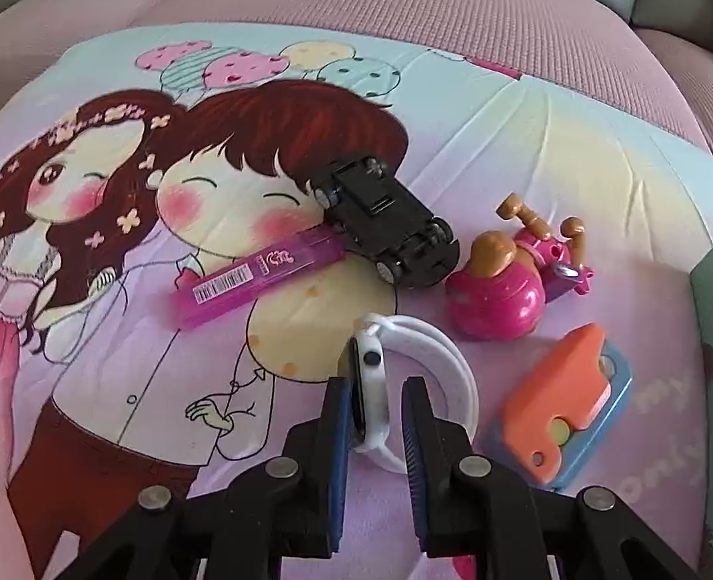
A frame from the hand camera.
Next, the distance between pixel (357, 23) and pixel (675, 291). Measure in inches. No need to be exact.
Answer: approx. 14 inches
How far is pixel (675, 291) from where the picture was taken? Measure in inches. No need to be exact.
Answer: approx. 7 inches
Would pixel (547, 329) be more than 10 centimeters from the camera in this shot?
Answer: yes
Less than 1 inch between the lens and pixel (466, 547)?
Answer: no
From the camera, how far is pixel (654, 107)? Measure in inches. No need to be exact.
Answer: approx. 13 inches
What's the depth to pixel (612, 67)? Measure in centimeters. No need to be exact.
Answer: approx. 34 centimeters
